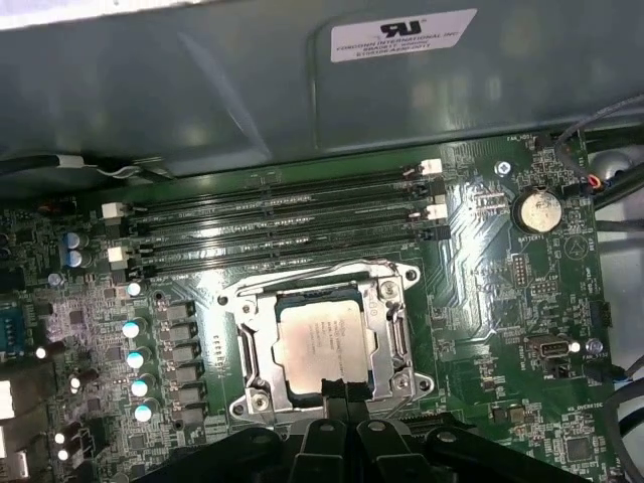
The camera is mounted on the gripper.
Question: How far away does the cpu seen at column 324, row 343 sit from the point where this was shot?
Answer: 19.5 cm

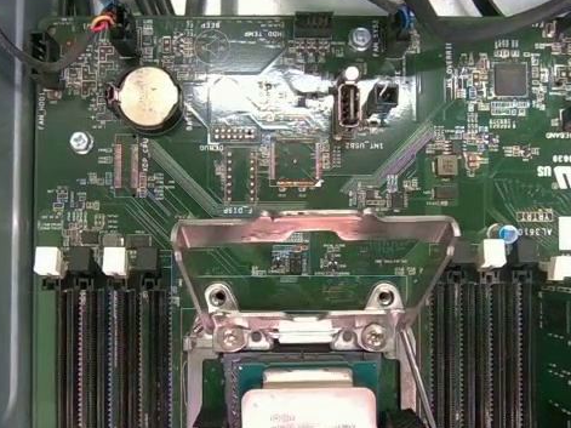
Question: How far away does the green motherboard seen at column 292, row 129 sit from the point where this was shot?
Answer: 16.7 cm

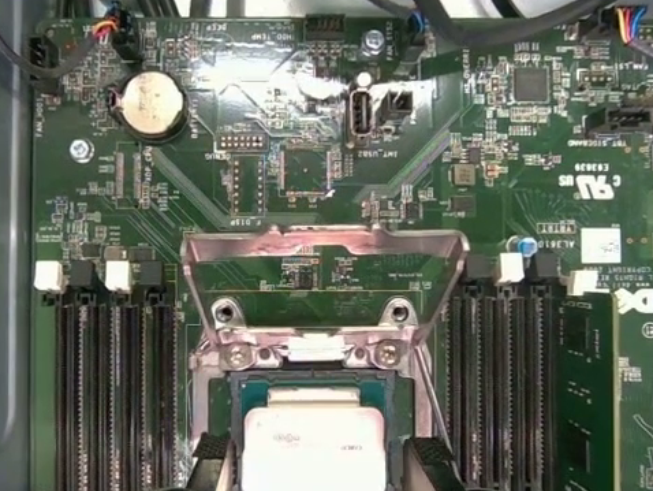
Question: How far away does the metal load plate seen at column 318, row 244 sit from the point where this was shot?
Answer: 17.6 cm

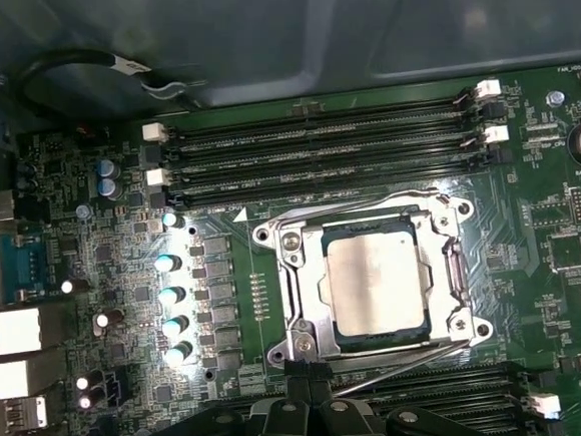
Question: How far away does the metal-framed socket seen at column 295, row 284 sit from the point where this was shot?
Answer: 18.0 cm

